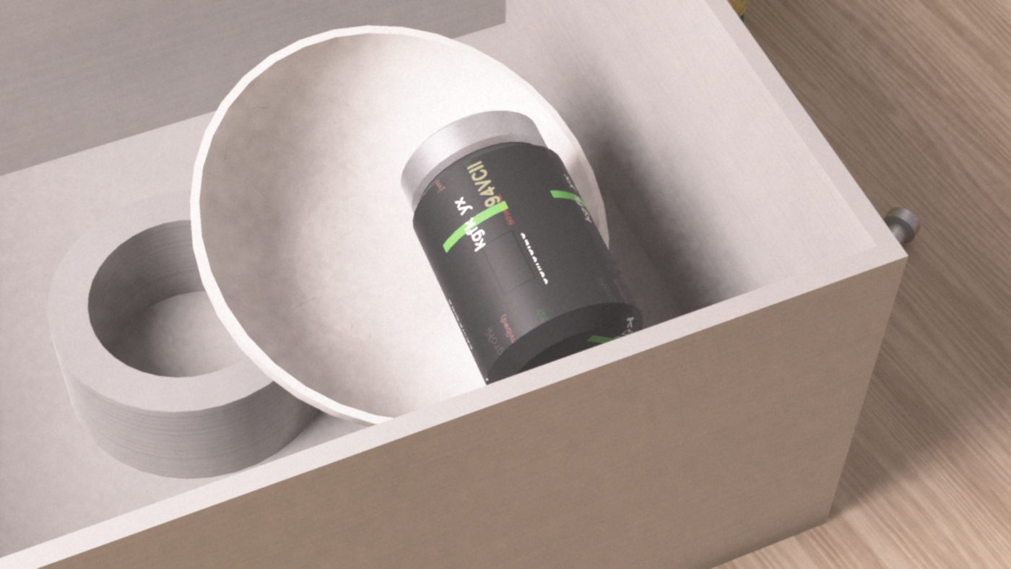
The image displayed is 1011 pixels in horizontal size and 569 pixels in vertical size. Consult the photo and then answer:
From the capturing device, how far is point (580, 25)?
79.3cm

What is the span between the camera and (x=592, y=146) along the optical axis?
32.63 inches

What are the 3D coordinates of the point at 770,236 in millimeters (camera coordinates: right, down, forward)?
(95, -17, 678)

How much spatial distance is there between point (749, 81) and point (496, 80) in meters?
0.12

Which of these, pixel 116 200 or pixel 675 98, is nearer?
pixel 675 98

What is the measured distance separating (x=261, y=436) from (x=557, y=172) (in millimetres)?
160

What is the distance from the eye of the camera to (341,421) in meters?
0.76

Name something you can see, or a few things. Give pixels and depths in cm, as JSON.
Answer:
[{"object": "bowl", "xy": [344, 215], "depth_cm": 73.9}, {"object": "jar", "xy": [513, 245], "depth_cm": 65.0}]

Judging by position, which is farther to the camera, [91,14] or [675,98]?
[91,14]

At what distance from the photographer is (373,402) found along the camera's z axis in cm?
70.1

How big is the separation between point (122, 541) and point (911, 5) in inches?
20.51

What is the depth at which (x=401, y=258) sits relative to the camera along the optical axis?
740 millimetres

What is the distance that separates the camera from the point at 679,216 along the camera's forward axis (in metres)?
0.76

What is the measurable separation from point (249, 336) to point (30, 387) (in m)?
0.13

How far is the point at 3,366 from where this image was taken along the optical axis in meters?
0.77

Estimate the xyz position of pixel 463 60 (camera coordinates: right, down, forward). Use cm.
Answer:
(-1.6, -8.7, 73.2)

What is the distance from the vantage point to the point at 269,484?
1.785ft

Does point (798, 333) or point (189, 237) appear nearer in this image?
point (798, 333)
